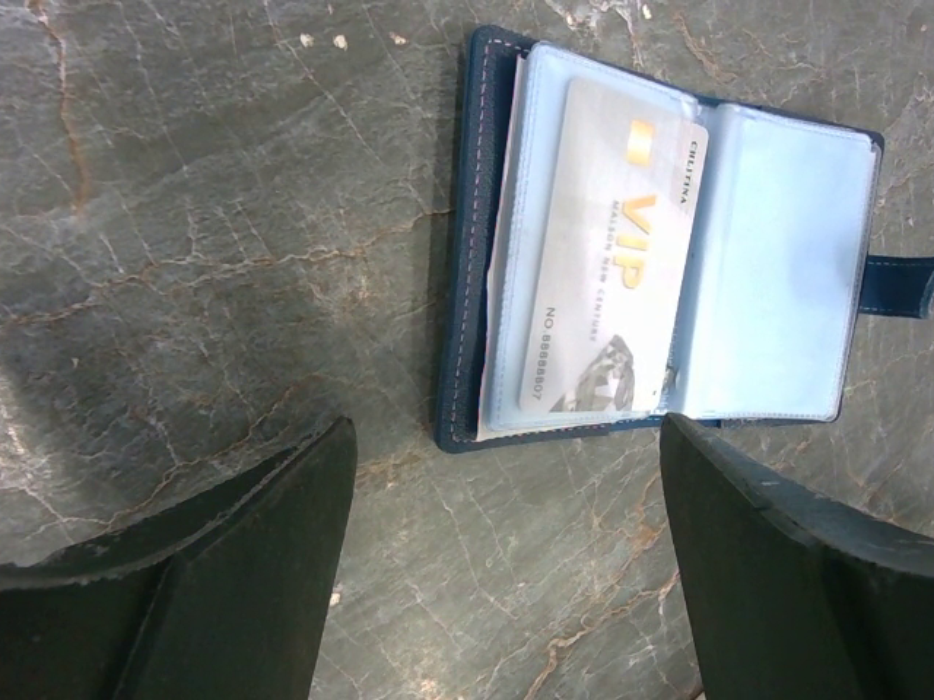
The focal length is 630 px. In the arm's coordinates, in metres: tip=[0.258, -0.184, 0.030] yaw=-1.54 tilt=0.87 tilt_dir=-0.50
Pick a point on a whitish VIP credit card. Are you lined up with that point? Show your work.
Whitish VIP credit card: at (629, 161)
Where the gripper would land if it went straight down: (481, 419)
Error right in the picture: about 0.045 m
Error up in the picture: about 0.065 m
Picture right, in the arm's axes = (cos(yaw), sin(yaw)) = (cos(-1.54), sin(-1.54)) = (0.031, -1.000)
Picture up, in the arm's axes = (-sin(yaw), cos(yaw)) = (1.000, 0.031)
Move = error right * picture right + error up * picture up = 0.045 * (0.031, -1.000) + 0.065 * (1.000, 0.031) = (0.066, -0.043) m
Target = tip + move = (0.258, -0.184) + (0.066, -0.043) = (0.324, -0.227) m
Distance to move = sqrt(0.066^2 + (-0.043)^2) = 0.079 m
Lined up (within 0.02 m)? 0.079 >= 0.02, so no
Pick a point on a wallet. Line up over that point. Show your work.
Wallet: at (669, 276)
Where the gripper would land if it went straight down: (481, 419)
Error right in the picture: about 0.063 m
Error up in the picture: about 0.034 m
Picture right, in the arm's axes = (cos(yaw), sin(yaw)) = (cos(-1.54), sin(-1.54)) = (0.031, -1.000)
Picture up, in the arm's axes = (-sin(yaw), cos(yaw)) = (1.000, 0.031)
Move = error right * picture right + error up * picture up = 0.063 * (0.031, -1.000) + 0.034 * (1.000, 0.031) = (0.036, -0.062) m
Target = tip + move = (0.258, -0.184) + (0.036, -0.062) = (0.294, -0.246) m
Distance to move = sqrt(0.036^2 + (-0.062)^2) = 0.072 m
Lined up already (within 0.02 m)? 0.072 >= 0.02, so no
